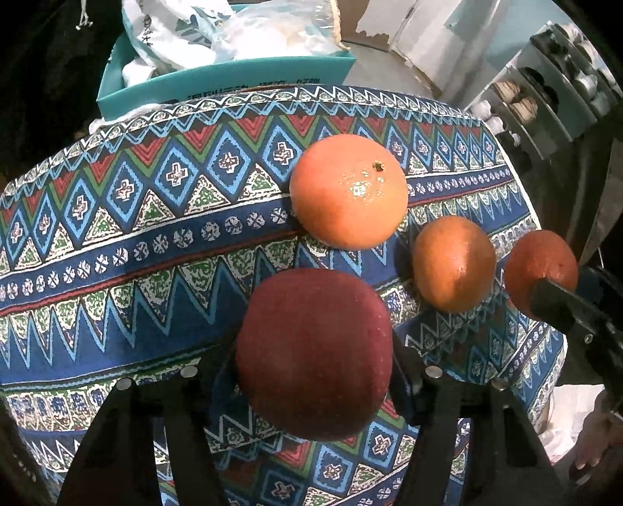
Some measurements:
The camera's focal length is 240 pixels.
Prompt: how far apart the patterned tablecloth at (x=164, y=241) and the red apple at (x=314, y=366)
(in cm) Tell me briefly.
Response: About 11 cm.

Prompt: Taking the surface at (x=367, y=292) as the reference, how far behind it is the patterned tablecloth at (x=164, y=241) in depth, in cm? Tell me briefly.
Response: Looks like 3 cm.

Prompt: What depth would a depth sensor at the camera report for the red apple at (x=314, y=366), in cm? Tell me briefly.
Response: Roughly 7 cm.

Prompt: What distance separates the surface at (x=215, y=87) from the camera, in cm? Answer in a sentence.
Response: The depth is 21 cm.

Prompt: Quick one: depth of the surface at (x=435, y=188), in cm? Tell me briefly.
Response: Depth: 19 cm.

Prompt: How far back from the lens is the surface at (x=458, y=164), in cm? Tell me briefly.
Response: About 21 cm from the camera.

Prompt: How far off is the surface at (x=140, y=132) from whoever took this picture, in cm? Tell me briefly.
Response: Roughly 11 cm from the viewpoint.

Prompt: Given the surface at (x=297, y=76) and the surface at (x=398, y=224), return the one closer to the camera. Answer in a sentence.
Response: It's the surface at (x=398, y=224).

